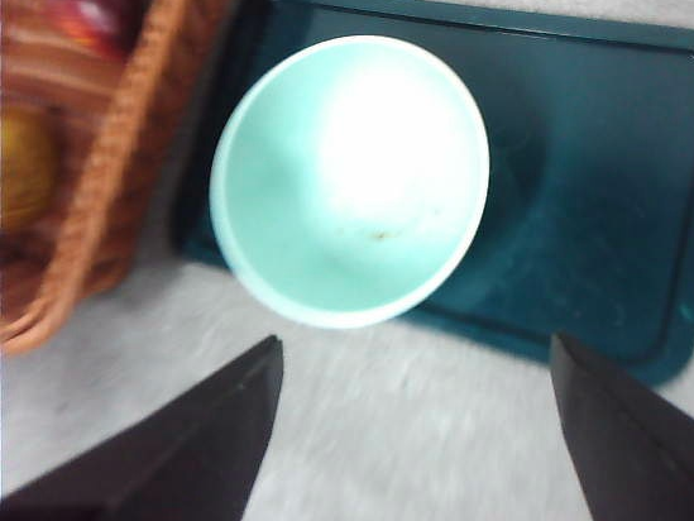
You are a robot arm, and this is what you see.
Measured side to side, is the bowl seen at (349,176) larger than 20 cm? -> No.
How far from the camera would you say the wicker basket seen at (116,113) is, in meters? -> About 0.266 m.
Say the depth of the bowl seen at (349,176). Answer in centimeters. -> About 29.1 cm.
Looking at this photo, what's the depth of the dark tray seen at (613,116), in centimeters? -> About 26.4 cm.
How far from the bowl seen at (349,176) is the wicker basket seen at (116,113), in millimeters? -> About 111 mm.
